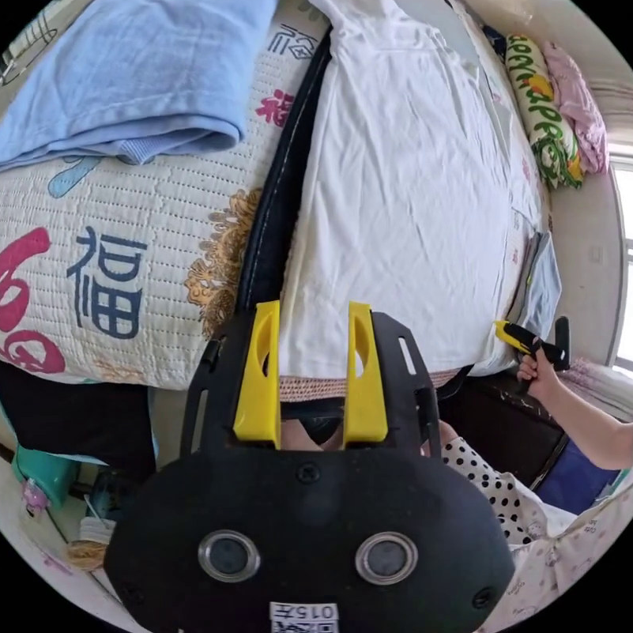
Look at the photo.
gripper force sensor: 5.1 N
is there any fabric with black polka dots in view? yes, there's white fabric with black polka dots near the bottom right.
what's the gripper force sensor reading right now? the gripper force sensor reads 5.1 N.
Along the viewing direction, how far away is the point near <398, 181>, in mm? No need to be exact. Around 248 mm.
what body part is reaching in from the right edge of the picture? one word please arm
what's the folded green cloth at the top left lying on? the folded cloth at the top left is actually light blue, and it's lying on a quilted cover with printed characters.
